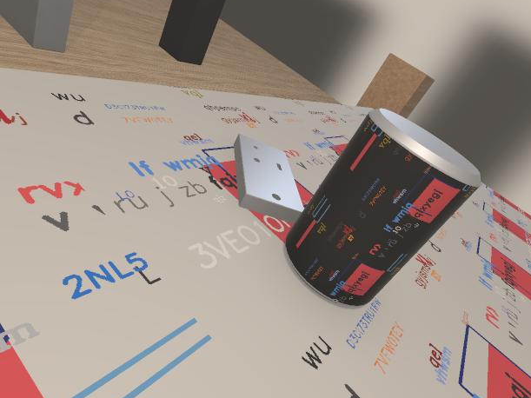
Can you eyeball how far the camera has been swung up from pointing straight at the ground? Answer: ~61 degrees.
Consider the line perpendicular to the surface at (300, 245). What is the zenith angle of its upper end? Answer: ~90 degrees.
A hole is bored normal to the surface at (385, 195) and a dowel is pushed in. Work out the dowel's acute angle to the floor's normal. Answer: ~90 degrees.
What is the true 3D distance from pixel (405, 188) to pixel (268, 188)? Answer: ~12.1 cm.
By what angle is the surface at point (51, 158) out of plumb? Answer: ~90 degrees.
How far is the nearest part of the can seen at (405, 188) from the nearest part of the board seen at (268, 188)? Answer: ~0.5 cm.
